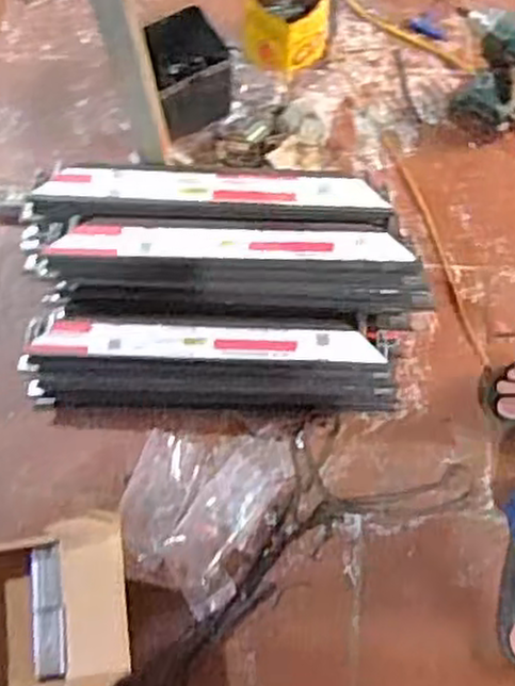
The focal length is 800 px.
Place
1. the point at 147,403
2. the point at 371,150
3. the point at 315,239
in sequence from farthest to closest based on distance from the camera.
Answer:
the point at 371,150 → the point at 147,403 → the point at 315,239

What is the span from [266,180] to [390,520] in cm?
52.9

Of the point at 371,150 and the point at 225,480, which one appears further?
the point at 371,150

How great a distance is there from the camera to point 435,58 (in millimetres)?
1452

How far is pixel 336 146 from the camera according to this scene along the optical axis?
1.38m

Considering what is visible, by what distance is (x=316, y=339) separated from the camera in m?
1.16

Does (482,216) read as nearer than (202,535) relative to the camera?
No

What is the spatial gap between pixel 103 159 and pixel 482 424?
0.79 m

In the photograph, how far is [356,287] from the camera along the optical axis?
3.747 feet

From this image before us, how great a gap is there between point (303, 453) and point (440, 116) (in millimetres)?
660

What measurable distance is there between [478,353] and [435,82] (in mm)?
527

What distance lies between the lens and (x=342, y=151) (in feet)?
4.54

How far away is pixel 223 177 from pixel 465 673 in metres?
0.78

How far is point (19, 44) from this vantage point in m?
1.51

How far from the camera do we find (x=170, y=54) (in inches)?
55.23

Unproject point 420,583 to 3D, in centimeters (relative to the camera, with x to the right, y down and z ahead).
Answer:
(23.5, 34.1, 117.5)

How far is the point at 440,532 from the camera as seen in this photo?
46.64 inches

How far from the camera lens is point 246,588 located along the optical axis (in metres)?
1.17

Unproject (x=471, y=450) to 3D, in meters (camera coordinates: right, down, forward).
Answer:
(0.326, 0.159, 1.223)

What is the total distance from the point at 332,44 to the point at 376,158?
25.8 cm

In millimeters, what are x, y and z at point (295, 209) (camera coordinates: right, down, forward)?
(56, -194, 1133)

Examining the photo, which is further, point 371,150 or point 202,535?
point 371,150

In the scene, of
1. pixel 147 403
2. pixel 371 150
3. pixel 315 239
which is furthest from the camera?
pixel 371 150
